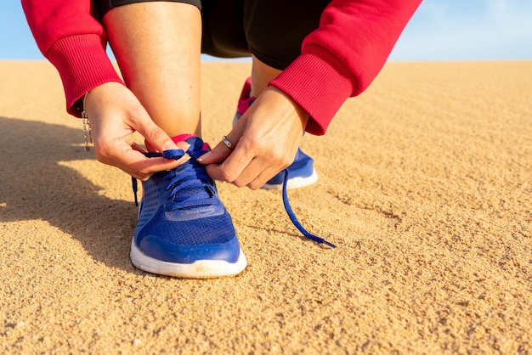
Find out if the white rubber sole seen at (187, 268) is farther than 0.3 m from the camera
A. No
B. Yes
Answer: B
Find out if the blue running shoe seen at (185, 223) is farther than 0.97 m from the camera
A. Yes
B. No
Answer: B
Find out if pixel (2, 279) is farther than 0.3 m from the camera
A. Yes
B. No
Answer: A
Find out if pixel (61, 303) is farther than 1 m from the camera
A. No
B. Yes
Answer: A
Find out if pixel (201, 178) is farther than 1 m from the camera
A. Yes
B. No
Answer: B
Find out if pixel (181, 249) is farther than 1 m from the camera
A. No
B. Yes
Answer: A
